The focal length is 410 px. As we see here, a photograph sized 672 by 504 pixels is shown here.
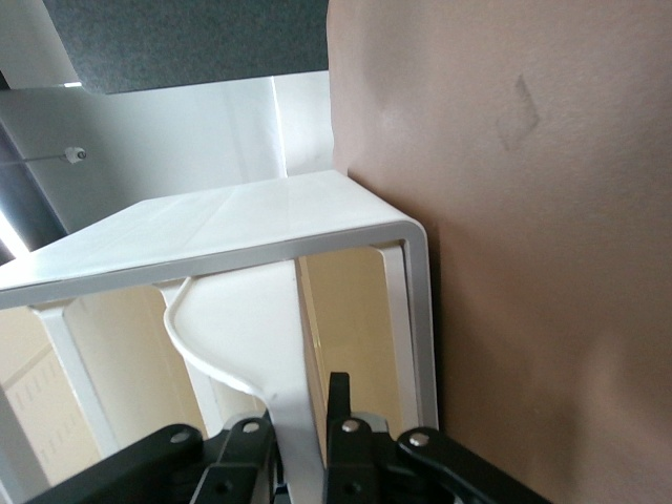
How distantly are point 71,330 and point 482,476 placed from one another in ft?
0.776

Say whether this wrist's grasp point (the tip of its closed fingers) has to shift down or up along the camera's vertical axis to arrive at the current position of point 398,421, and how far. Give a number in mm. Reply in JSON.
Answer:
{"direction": "down", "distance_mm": 72}

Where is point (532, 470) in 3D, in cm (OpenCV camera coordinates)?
(8.1, 9.0, 16.9)

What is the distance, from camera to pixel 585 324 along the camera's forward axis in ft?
0.407

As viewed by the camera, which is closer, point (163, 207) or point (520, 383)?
point (520, 383)

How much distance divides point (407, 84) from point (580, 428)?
8.30 inches

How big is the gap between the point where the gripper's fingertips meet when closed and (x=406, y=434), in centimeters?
5.9

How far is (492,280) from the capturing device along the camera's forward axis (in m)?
0.181

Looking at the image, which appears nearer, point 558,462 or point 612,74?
point 612,74

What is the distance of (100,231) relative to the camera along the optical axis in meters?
0.360

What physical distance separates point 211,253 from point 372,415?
5.44 inches

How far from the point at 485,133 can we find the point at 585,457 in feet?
0.408

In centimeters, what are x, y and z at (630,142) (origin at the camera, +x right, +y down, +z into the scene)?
(7.1, -2.8, 9.8)

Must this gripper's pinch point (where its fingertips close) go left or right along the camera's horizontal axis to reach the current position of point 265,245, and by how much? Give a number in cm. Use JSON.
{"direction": "left", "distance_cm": 3.3}

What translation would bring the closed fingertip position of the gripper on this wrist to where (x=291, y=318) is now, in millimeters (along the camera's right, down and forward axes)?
(-11, -34, 18)

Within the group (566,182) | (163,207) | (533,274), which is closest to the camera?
(566,182)

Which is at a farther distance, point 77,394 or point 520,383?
point 77,394

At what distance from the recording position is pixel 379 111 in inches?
13.34

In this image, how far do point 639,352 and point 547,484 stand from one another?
8.5 centimetres

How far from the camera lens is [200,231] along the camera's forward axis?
0.297 m

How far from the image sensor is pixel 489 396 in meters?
0.204

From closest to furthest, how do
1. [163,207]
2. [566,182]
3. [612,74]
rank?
[612,74] < [566,182] < [163,207]

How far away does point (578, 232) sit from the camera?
121mm

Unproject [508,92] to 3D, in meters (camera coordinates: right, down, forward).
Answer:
(0.062, -0.060, 0.148)

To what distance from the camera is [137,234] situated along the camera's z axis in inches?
12.58

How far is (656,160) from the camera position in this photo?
92 millimetres

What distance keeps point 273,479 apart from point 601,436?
100 millimetres
